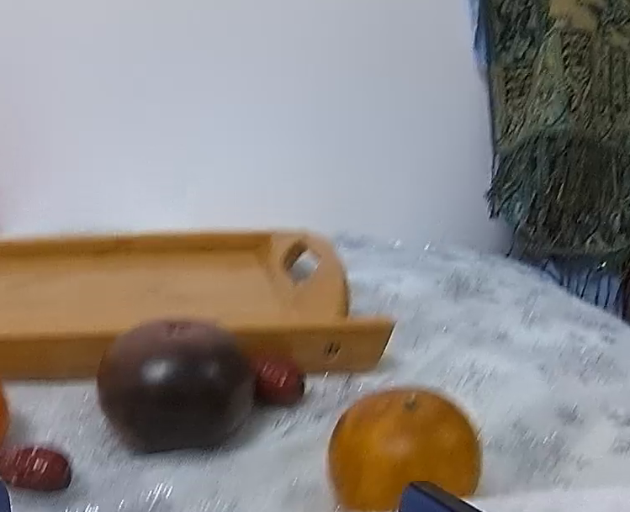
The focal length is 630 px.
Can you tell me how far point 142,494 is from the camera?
208 mm

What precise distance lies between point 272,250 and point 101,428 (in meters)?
0.265

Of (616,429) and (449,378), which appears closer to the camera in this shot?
(616,429)

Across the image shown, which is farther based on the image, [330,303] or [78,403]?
[330,303]

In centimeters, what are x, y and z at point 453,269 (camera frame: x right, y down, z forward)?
(12.9, 1.0, 57.3)

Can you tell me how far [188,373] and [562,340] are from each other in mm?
265

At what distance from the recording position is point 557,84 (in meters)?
0.705

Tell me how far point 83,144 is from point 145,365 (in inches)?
25.45

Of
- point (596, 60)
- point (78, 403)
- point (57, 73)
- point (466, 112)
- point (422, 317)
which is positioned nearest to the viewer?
point (78, 403)

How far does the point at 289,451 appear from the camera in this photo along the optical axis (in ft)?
0.794

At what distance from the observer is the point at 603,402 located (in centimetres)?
30.2

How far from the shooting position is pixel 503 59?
0.797 metres

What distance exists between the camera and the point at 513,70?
0.795 meters

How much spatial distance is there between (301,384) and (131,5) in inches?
26.51

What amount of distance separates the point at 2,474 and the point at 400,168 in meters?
0.725

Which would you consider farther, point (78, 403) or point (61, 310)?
point (61, 310)

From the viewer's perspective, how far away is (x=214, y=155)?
821 mm

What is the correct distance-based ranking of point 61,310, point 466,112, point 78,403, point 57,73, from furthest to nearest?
1. point 466,112
2. point 57,73
3. point 61,310
4. point 78,403

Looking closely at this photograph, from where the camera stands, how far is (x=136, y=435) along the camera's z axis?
226 mm

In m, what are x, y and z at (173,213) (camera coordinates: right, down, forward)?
(-0.188, -0.058, 0.829)

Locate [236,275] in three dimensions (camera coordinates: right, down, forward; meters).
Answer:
(-0.057, 0.014, 0.455)

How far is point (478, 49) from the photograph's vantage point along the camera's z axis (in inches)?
32.56

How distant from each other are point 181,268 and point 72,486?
27.6cm
